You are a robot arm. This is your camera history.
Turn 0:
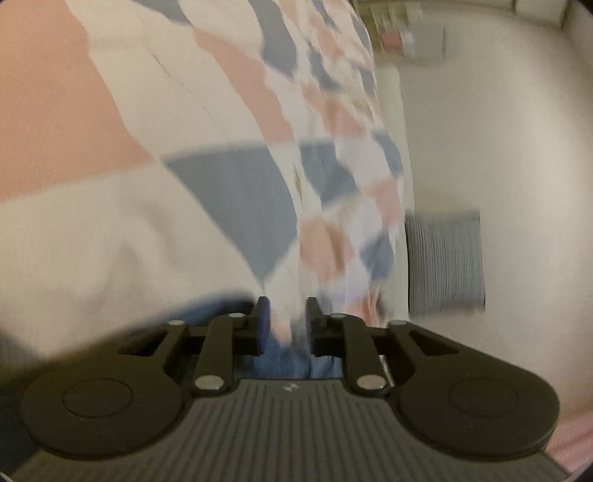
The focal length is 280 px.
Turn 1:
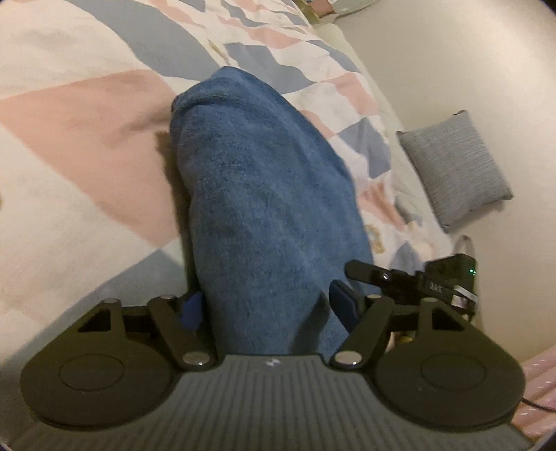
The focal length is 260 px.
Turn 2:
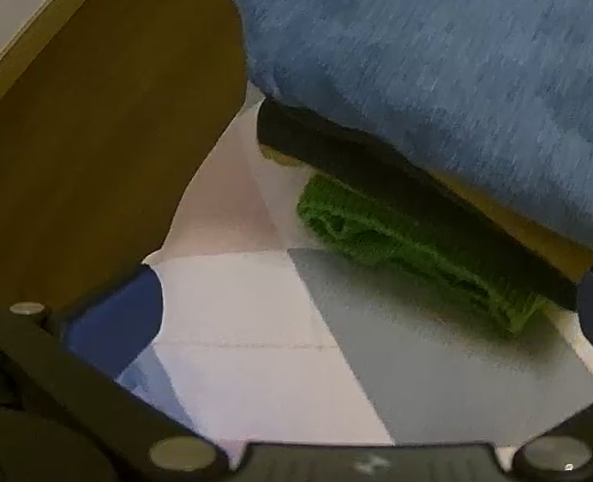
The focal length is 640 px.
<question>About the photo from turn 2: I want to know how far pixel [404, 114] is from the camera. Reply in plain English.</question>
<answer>Roughly 29.4 centimeters from the viewpoint.</answer>
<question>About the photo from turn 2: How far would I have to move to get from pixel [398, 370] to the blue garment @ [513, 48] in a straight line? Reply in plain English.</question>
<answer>~20.7 centimeters</answer>
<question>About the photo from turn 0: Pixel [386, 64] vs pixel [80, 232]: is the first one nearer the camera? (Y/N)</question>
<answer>N</answer>
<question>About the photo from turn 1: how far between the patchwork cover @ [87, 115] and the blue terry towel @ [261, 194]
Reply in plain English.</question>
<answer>Roughly 10.9 centimeters.</answer>
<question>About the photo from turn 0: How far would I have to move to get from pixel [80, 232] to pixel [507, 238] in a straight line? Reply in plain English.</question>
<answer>Approximately 149.1 centimeters.</answer>
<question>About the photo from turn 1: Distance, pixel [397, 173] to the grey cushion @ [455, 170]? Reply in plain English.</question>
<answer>Around 25.0 centimeters.</answer>
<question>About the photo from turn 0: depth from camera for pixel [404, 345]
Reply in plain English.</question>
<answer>Approximately 7.6 centimeters.</answer>
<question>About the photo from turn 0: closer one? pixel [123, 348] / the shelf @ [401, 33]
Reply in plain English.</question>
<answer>I'd say pixel [123, 348].</answer>
